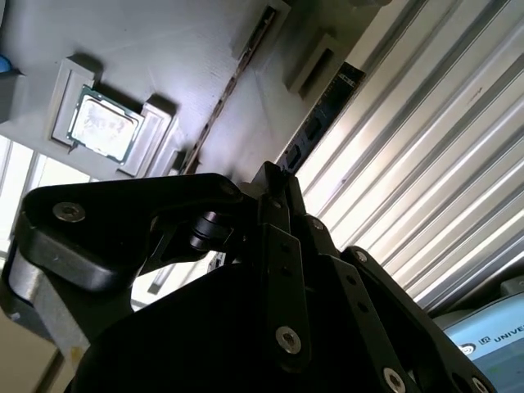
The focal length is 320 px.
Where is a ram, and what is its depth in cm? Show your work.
Pixel: (321, 111)
Edges: (286, 169), (355, 68)
Apparent size = √((355 − 286)² + (169 − 68)²) = 122 px
True size ≈ 5.2 cm
Depth = focal length × true size ÷ apparent size = 320 × 5.2 ÷ 122 = 13.6 cm
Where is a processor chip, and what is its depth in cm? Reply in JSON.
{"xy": [103, 123], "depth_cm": 19.4}
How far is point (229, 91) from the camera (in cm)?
19.7
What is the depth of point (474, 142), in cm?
22.5
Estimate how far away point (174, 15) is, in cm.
17.6
